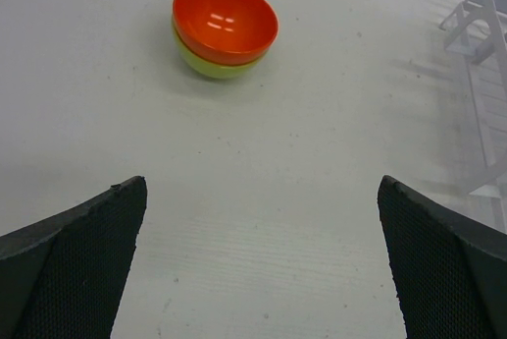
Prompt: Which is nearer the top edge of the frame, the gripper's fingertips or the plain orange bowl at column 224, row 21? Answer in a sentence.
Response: The plain orange bowl at column 224, row 21 is nearer the top of the frame than the gripper's fingertips.

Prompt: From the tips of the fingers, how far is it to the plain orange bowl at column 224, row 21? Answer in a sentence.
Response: I'd put it at 338 mm.

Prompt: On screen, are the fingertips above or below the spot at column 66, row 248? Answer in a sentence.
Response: In the photo, the fingertips are above the spot at column 66, row 248.

